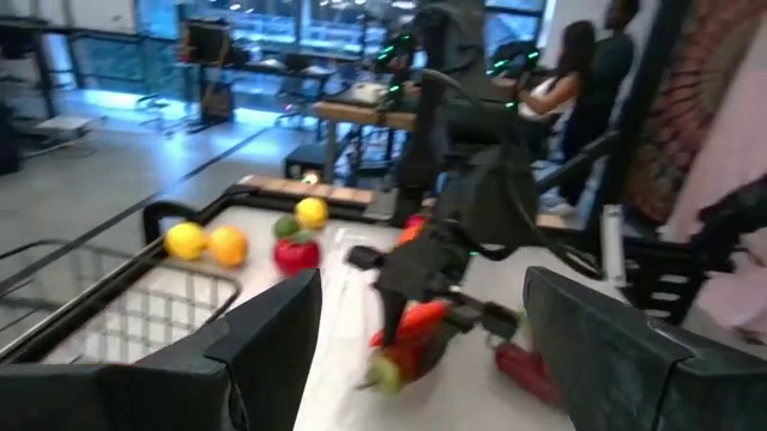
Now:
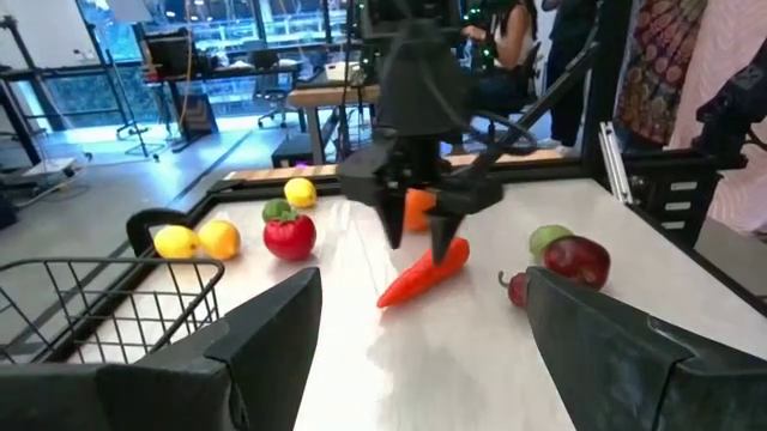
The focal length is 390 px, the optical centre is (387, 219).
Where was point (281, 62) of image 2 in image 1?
[310, 69]
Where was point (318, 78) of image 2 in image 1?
[344, 94]
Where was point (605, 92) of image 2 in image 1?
[617, 178]
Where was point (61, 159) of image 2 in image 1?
[76, 118]
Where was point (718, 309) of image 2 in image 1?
hidden
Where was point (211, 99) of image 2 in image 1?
[234, 88]
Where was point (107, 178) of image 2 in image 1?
[115, 146]
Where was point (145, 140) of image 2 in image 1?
[162, 116]
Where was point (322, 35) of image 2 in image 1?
[355, 49]
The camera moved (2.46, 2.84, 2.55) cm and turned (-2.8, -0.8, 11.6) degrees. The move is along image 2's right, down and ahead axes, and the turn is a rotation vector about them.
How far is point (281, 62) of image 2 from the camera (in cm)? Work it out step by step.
In image 1: (310, 69)
Lens distortion: small
Without the rotation = (310, 69) rotated by (2.8, 0.8, -11.6) degrees = (283, 66)
Parallax in y = 66 − 62 = 4 px, too small to triangulate
Depth ≈ 360.2 cm
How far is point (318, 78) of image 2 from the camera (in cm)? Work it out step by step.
In image 1: (344, 94)
Lens distortion: small
Without the rotation = (344, 94) rotated by (2.8, 0.8, -11.6) degrees = (322, 84)
Parallax in y = 84 − 78 = 6 px, too small to triangulate
Depth ≈ 223.3 cm
